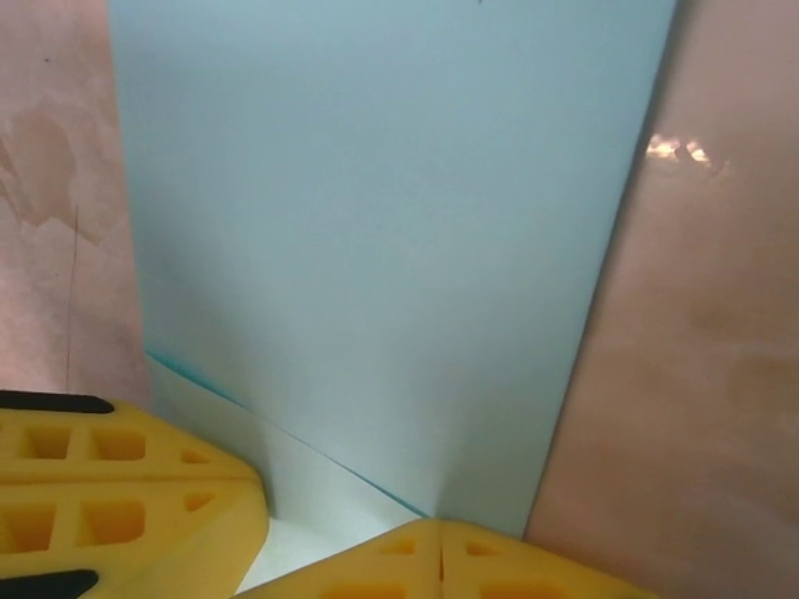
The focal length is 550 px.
What's the depth of the sheet seen at x=388, y=236 in this frame? In centimeters, please.
7.8 cm

Say the move that gets the fingers lined up with the sheet seen at x=388, y=236. In centimeters, please.
left 0.8 cm, then up 5.2 cm

